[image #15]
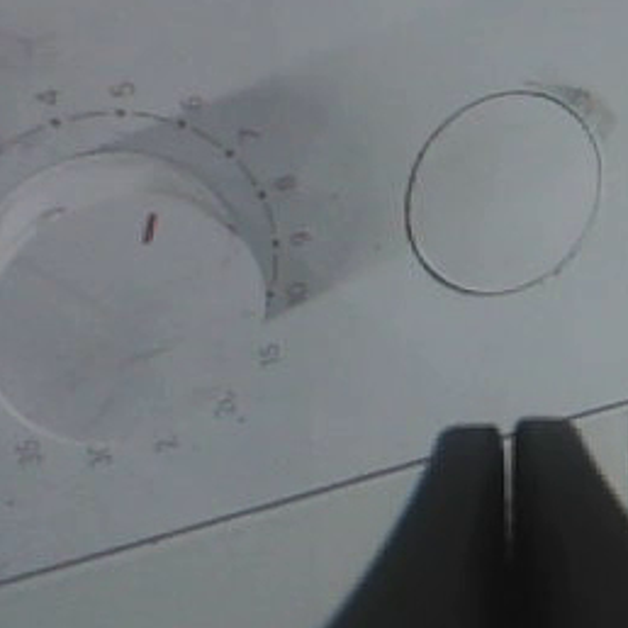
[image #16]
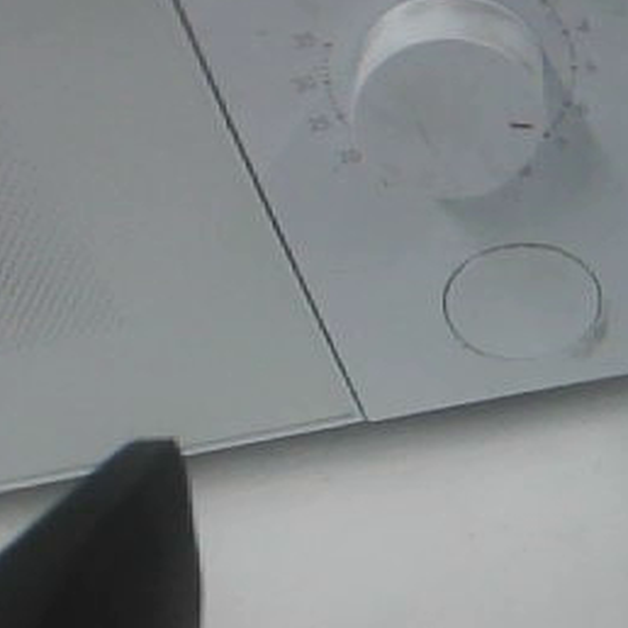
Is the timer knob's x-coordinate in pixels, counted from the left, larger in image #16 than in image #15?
yes
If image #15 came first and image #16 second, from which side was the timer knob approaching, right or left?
left
